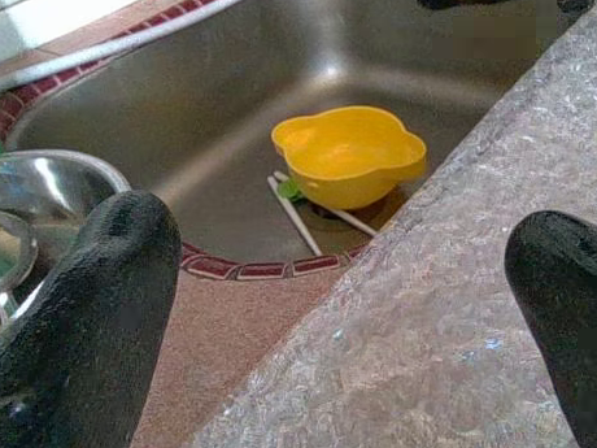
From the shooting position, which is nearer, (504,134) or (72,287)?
(72,287)

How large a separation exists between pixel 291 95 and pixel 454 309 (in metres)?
0.45

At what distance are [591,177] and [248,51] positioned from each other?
15.94 inches

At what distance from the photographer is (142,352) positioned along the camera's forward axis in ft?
0.27

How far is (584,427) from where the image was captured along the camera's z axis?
0.08 metres

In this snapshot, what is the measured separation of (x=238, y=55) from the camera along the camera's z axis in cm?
50.7

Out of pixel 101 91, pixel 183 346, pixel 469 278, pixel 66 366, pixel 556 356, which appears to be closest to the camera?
pixel 66 366

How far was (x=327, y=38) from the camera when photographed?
0.57 m

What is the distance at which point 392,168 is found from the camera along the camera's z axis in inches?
16.01

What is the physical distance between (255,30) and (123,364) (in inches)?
19.16

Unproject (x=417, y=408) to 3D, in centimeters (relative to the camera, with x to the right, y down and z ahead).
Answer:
(2.9, 4.5, 12.9)

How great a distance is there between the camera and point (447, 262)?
159mm

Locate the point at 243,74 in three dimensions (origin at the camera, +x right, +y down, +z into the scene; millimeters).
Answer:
(-55, -150, 520)

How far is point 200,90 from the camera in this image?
487mm

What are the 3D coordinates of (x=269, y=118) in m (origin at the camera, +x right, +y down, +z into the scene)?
(-0.030, -0.110, 0.542)

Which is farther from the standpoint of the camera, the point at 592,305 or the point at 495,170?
the point at 495,170

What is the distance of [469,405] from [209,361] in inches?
3.35

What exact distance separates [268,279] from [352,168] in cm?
25.5

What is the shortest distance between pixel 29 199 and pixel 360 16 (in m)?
0.42

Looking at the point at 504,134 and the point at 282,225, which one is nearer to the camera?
the point at 504,134

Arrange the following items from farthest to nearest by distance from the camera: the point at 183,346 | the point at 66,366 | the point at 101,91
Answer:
the point at 101,91
the point at 183,346
the point at 66,366

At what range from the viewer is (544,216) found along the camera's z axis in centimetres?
9.8

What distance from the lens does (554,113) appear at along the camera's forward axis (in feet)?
0.67
